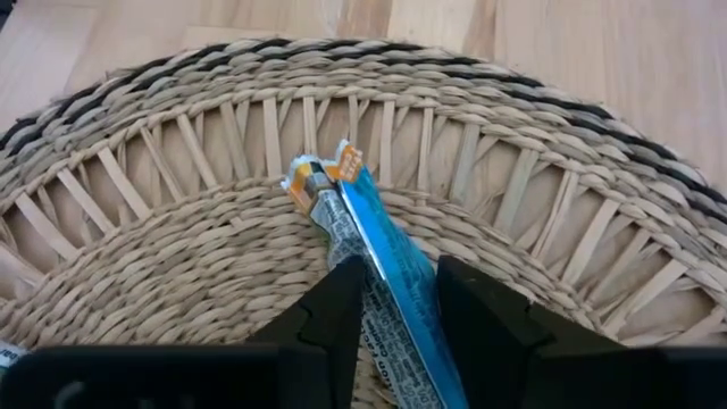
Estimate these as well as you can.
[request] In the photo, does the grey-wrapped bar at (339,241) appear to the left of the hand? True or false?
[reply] true
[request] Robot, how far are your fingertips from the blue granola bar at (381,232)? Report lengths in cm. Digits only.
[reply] 1.3
